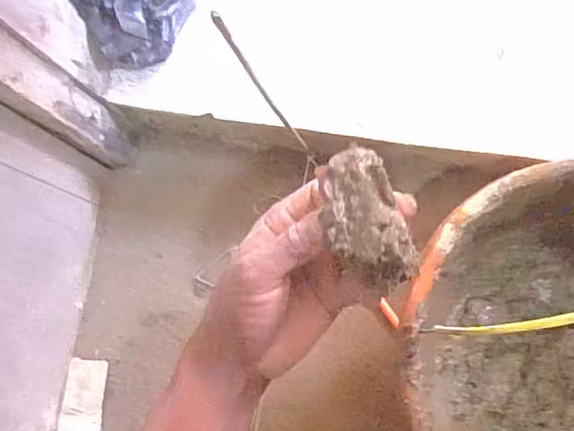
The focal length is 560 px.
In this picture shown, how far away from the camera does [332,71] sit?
0.585 metres

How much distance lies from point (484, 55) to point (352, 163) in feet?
1.084

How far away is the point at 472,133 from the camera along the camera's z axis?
54.6cm

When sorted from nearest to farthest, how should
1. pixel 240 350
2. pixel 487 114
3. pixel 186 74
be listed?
pixel 240 350
pixel 487 114
pixel 186 74

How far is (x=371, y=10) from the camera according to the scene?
23.25 inches

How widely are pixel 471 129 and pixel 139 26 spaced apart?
0.339m

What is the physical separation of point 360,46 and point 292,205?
0.977ft

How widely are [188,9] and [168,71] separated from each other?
0.067 m

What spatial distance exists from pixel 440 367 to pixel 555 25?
14.18 inches

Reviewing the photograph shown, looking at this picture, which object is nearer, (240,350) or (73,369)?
(240,350)

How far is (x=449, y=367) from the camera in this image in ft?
1.579

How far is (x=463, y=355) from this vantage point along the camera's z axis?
19.20 inches

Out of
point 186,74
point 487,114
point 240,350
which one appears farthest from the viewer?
point 186,74

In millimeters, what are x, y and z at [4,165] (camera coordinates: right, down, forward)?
(-250, -41, 563)

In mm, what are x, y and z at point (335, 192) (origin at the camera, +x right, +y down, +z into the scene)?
(28, -11, 300)

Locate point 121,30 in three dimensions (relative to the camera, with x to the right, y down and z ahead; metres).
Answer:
(-0.152, -0.174, 0.590)

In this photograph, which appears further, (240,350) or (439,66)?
(439,66)

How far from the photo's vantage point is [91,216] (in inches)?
26.79

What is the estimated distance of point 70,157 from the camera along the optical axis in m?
0.659

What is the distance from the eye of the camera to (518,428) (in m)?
0.470

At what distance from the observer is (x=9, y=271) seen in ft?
1.880

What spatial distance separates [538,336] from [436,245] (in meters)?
0.167
